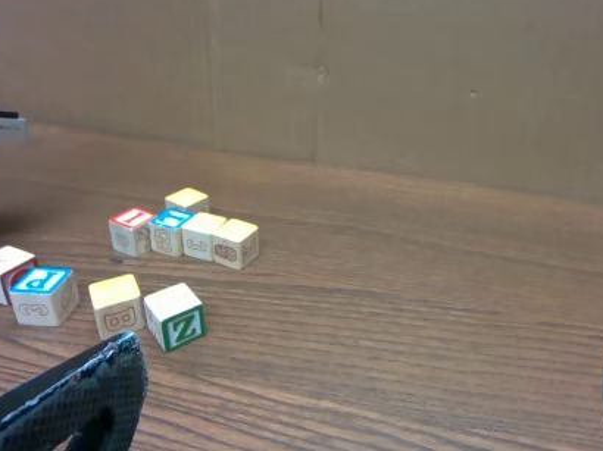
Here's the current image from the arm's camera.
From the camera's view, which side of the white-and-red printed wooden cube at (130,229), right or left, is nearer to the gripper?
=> right
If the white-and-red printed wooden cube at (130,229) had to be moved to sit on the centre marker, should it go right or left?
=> right
